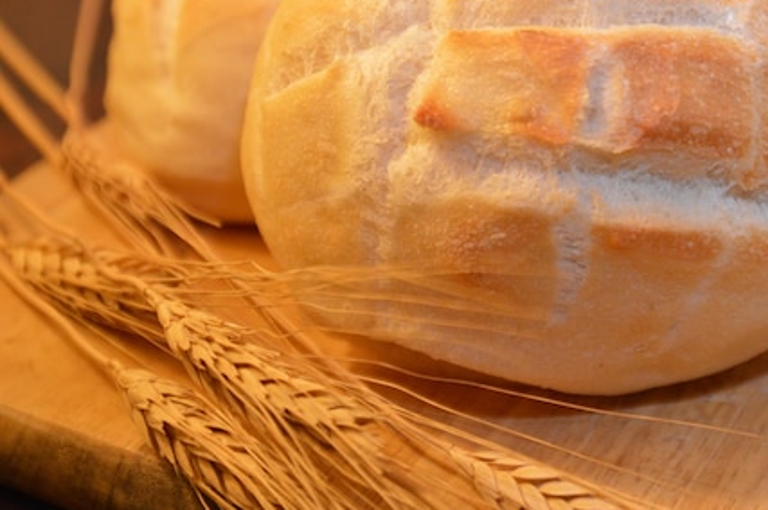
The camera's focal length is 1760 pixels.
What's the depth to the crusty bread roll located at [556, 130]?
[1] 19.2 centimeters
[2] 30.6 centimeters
2
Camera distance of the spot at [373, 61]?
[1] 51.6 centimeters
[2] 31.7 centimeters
2
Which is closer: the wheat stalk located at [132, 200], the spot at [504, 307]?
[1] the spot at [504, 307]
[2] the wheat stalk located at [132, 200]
1
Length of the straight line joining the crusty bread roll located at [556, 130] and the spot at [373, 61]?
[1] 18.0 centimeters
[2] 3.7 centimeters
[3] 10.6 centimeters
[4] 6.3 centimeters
2
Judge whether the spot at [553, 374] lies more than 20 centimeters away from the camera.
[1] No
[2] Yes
2
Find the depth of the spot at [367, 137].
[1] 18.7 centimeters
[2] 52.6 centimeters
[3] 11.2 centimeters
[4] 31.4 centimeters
4
